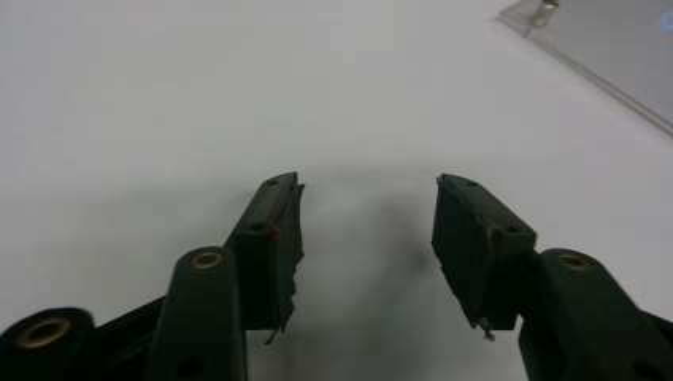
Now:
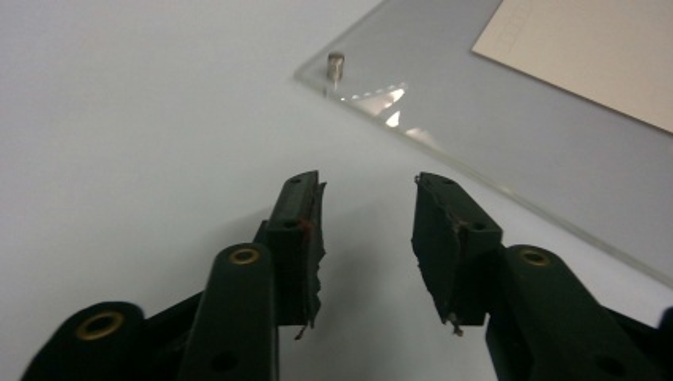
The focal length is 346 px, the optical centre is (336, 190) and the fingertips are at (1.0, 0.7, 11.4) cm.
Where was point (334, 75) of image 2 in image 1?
[538, 21]
